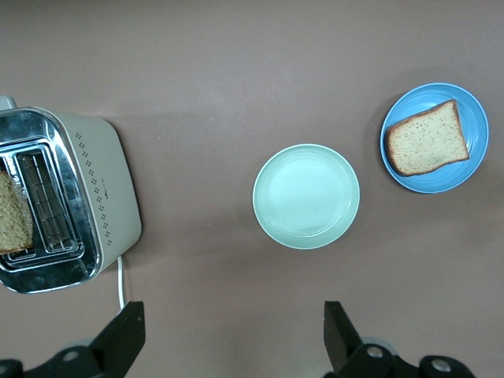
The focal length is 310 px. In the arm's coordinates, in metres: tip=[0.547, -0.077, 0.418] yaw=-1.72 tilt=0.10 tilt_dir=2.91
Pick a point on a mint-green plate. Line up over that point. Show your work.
Mint-green plate: at (307, 193)
Where the gripper would land: (250, 183)
Error right in the image ≈ 0.108 m
Error up in the image ≈ -0.020 m
Image right, in the arm's axes = (cos(yaw), sin(yaw)) = (cos(-1.72), sin(-1.72)) = (-0.149, -0.989)
Image up, in the arm's axes = (-sin(yaw), cos(yaw)) = (0.989, -0.149)
Move = error right × image right + error up × image up = 0.108 × (-0.149, -0.989) + (-0.020) × (0.989, -0.149) = (-0.036, -0.104) m
New position = tip + move = (0.547, -0.077) + (-0.036, -0.104) = (0.511, -0.181) m
Length of the move = √((-0.036)² + (-0.104)²) = 0.110 m
Already lined up (within 0.02 m)? 0.110 ≥ 0.02, so no
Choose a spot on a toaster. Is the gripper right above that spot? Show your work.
Toaster: at (64, 159)
Where the gripper would land: (250, 183)
Error right in the image ≈ -0.238 m
Error up in the image ≈ 0.066 m
Image right, in the arm's axes = (cos(yaw), sin(yaw)) = (cos(-1.72), sin(-1.72)) = (-0.149, -0.989)
Image up, in the arm's axes = (-sin(yaw), cos(yaw)) = (0.989, -0.149)
Move = error right × image right + error up × image up = -0.238 × (-0.149, -0.989) + 0.066 × (0.989, -0.149) = (0.101, 0.226) m
New position = tip + move = (0.547, -0.077) + (0.101, 0.226) = (0.648, 0.149) m
Length of the move = √(0.101² + 0.226²) = 0.248 m
Lined up (within 0.02 m)? 0.248 ≥ 0.02, so no
